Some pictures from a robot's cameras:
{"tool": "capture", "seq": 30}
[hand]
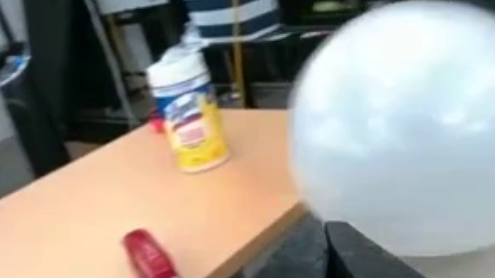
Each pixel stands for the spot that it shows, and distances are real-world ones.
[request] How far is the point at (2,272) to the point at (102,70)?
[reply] About 2.66 m.
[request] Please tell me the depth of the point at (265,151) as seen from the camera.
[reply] About 1.04 m.
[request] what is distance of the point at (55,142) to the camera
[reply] About 1.58 m.
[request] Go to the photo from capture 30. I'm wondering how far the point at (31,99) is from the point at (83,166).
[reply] About 0.41 m.
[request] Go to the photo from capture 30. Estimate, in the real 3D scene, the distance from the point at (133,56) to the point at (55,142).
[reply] About 1.85 m.
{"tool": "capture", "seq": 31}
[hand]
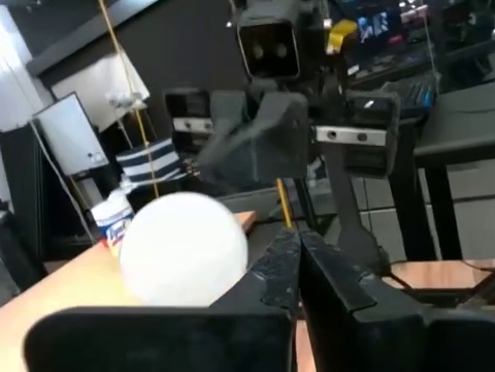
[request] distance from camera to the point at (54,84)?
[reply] About 2.86 m.
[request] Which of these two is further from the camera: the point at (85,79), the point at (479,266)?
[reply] The point at (85,79).
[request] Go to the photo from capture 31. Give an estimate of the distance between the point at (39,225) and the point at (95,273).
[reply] About 2.42 m.
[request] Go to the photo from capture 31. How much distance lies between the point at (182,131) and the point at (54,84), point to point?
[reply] About 3.13 m.
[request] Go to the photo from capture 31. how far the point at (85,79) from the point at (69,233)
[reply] About 1.46 m.
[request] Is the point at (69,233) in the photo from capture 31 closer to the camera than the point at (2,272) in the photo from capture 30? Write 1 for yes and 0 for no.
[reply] 0
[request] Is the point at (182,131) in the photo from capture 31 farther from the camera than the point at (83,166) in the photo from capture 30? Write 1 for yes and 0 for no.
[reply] 0
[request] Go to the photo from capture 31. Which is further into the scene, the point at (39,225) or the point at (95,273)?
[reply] The point at (39,225).
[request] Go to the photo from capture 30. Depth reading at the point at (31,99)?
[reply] About 1.53 m.
